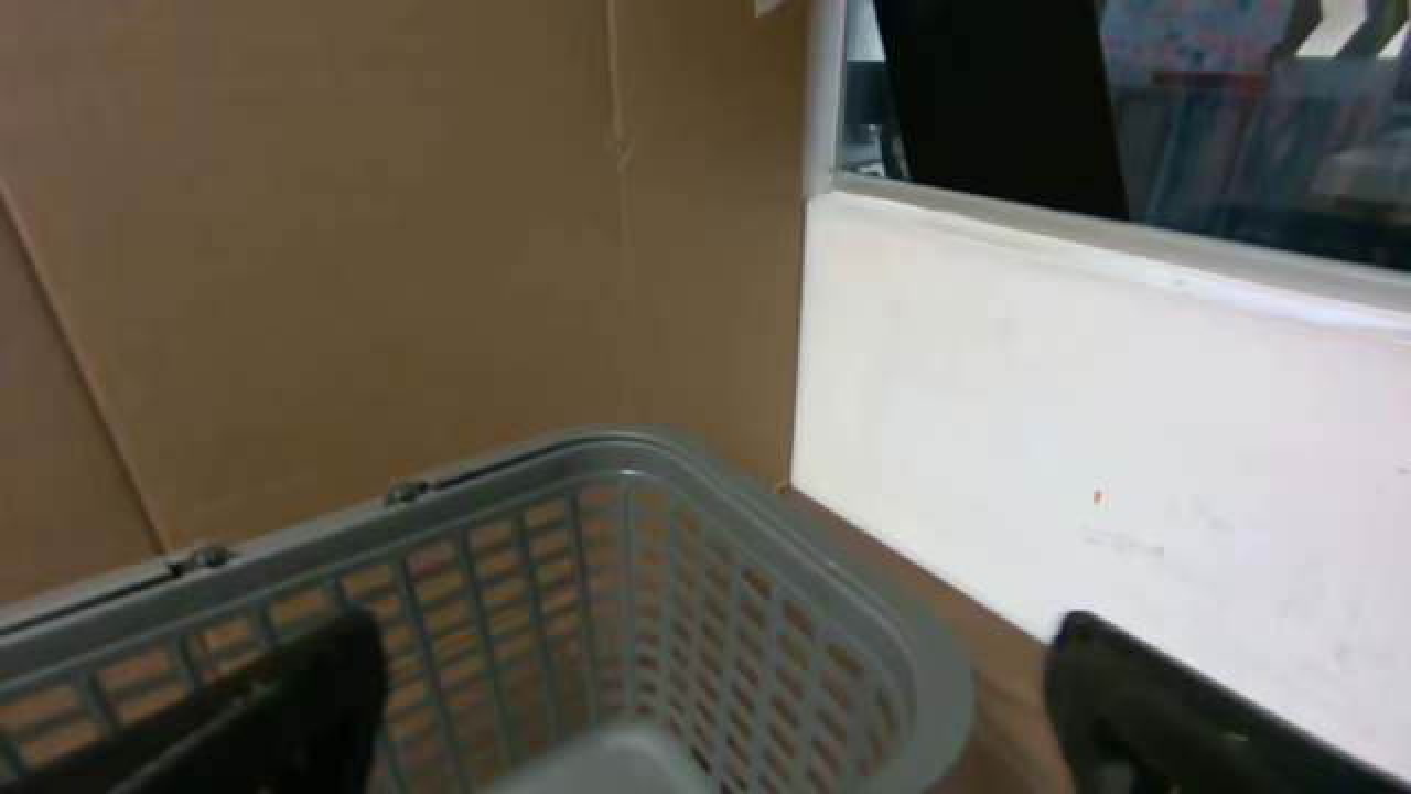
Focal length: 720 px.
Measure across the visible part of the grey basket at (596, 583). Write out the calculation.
Physical size ≈ 40.7 cm
Opposite edges: (20, 608), (927, 613)
Size in pixels = √((927 - 20)² + (613 - 608)²) = 907 px
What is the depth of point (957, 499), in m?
0.70
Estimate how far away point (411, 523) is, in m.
0.40
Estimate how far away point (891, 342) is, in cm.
71.2
